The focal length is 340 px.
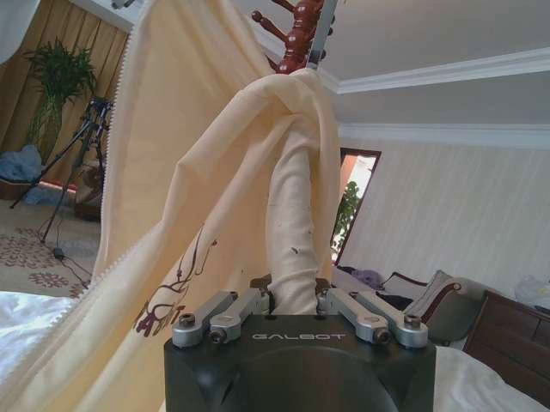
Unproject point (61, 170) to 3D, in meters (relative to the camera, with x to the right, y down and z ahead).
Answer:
(-2.437, -0.452, 3.877)

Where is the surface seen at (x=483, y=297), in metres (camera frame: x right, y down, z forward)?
(1.742, 0.726, 2.735)

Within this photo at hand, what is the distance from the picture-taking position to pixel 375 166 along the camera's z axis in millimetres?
4790

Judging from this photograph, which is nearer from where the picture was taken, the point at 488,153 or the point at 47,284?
the point at 47,284

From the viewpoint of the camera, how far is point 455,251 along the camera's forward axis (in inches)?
138.50

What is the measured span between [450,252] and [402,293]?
66.9 cm

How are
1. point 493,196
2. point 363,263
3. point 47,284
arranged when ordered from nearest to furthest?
point 47,284 → point 493,196 → point 363,263

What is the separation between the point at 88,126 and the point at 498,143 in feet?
13.329

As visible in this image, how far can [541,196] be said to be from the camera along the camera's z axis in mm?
3033

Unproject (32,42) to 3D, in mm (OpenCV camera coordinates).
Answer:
(-2706, -1894, 3772)

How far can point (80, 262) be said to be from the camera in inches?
98.34

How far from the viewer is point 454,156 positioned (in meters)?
3.839

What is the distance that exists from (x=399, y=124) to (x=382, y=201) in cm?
108.2

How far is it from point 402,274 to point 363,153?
6.506 ft

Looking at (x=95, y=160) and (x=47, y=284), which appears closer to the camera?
(x=47, y=284)

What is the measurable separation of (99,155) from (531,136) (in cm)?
436.6

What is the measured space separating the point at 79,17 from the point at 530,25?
446.6 centimetres

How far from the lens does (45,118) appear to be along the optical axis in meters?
3.955

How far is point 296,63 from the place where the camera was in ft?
3.274

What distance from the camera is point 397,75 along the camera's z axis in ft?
11.382

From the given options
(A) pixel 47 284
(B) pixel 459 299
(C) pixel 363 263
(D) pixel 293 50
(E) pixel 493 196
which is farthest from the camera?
(C) pixel 363 263

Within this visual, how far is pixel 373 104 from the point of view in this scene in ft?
13.748

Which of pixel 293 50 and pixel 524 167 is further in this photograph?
pixel 524 167
